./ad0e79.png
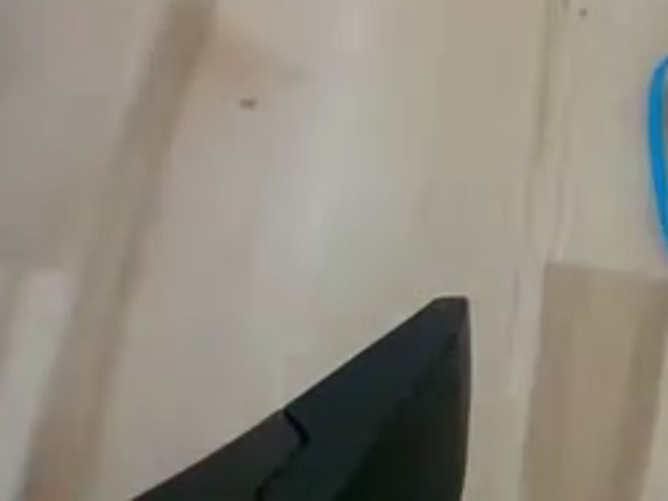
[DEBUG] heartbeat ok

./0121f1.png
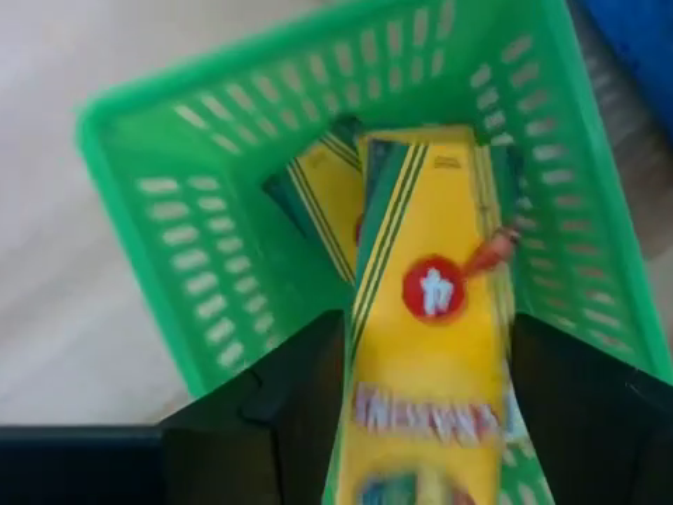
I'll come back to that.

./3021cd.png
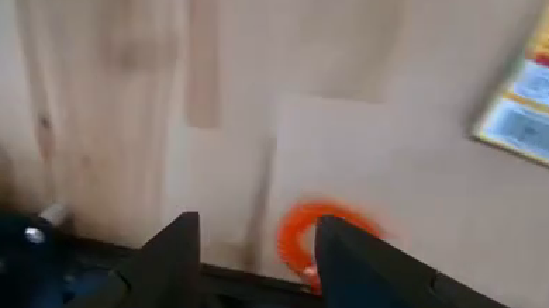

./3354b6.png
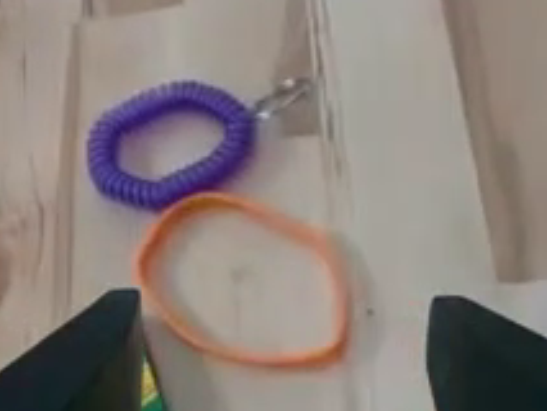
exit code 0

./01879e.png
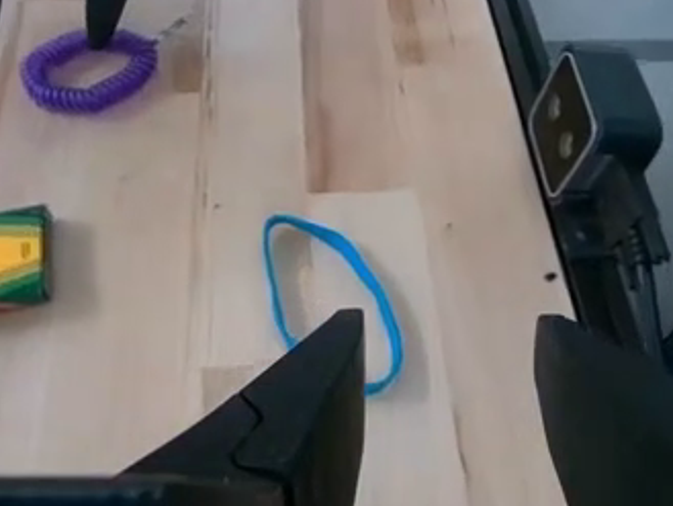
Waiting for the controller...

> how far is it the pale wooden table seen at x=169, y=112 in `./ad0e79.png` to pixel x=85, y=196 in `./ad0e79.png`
24 mm
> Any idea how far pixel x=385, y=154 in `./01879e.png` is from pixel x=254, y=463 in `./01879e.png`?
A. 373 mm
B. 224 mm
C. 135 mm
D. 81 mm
B
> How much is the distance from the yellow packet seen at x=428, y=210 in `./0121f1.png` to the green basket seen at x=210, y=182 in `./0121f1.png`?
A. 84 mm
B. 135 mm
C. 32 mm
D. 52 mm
A
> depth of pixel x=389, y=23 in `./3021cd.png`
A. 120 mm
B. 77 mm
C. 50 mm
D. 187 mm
D
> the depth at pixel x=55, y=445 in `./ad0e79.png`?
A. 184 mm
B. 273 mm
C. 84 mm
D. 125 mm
A
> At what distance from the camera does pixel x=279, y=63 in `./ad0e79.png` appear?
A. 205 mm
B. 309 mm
A
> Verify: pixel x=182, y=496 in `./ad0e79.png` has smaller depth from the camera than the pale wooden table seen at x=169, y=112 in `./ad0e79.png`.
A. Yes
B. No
A
